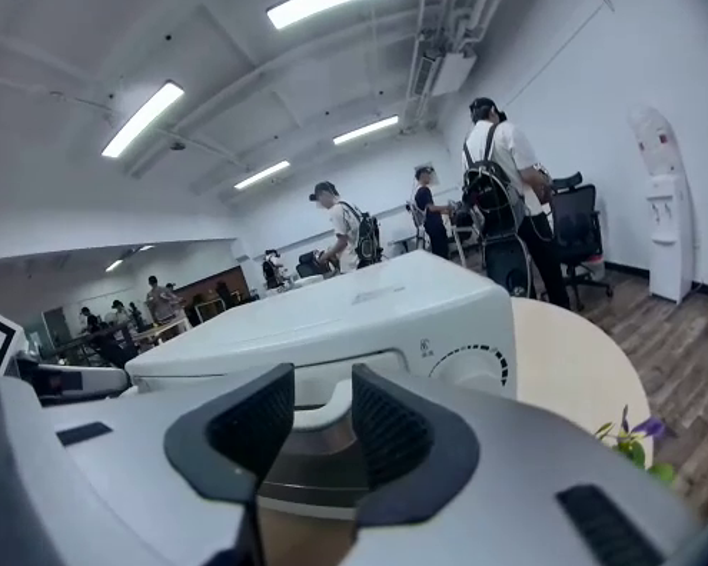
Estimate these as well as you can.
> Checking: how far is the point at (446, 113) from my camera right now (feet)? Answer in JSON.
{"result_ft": 11.4}
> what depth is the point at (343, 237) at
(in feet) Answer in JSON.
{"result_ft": 6.8}
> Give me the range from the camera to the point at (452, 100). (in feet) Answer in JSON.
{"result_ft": 10.0}
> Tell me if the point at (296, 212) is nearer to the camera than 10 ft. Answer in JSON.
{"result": false}
